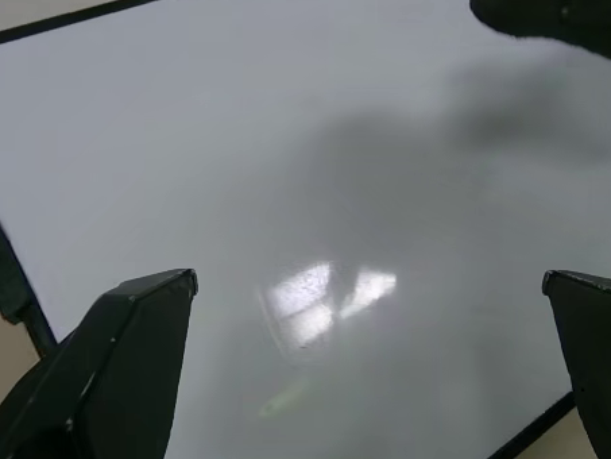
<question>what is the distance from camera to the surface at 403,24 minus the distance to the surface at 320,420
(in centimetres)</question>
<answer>6.6 centimetres</answer>
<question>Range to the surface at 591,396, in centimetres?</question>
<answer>8.5 centimetres</answer>
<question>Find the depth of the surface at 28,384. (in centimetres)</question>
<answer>6.4 centimetres</answer>
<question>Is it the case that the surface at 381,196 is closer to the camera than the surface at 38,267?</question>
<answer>No</answer>
